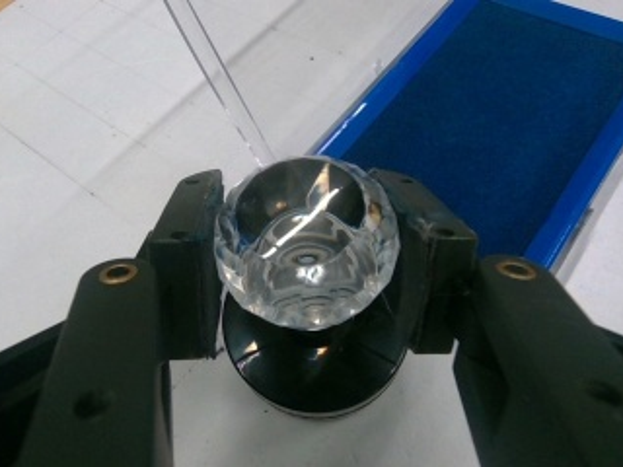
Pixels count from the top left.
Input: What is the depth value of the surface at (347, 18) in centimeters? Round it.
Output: 21
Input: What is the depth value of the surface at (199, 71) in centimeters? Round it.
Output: 20
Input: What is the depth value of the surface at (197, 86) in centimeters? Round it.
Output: 19
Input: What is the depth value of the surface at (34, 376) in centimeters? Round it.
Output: 6
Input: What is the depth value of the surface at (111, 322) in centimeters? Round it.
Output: 6
